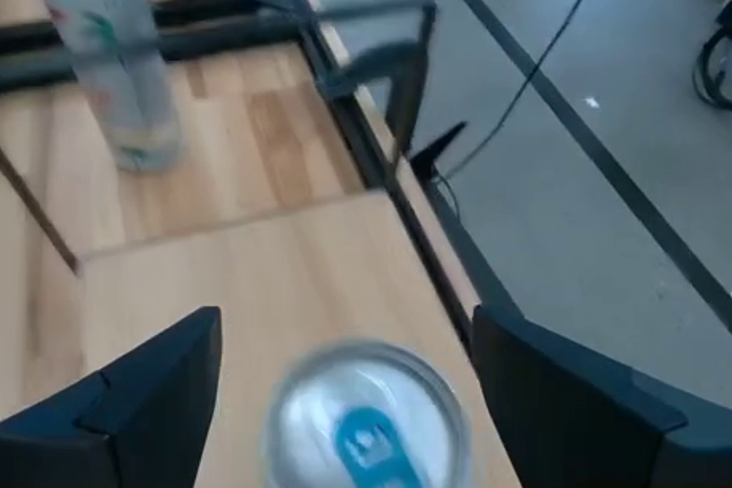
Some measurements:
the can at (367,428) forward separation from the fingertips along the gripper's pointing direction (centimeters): 0.7
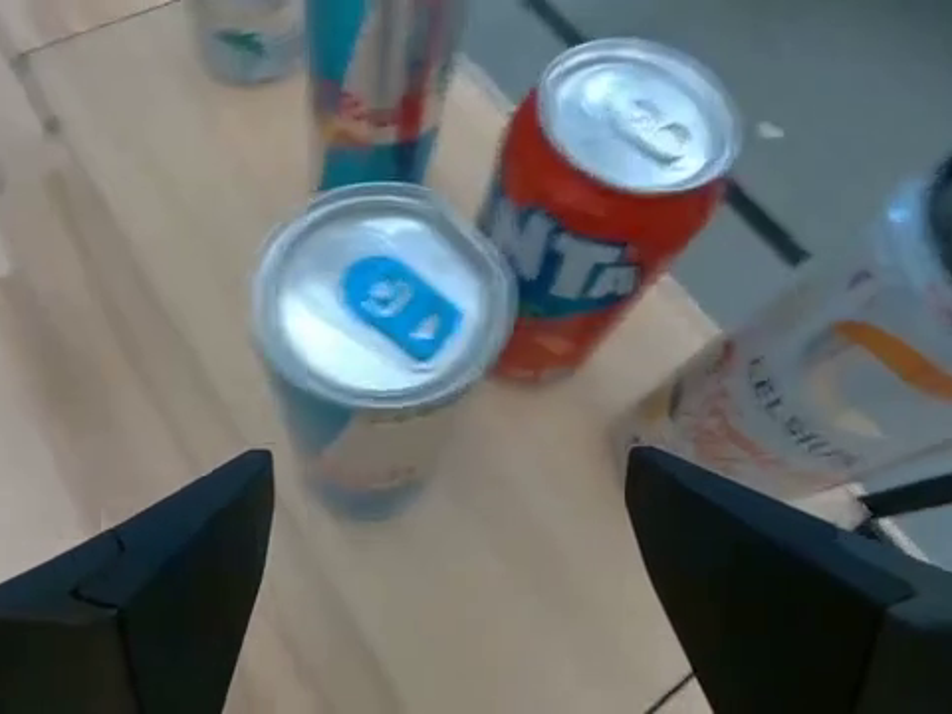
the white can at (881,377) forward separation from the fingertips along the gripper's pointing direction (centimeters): 3.3
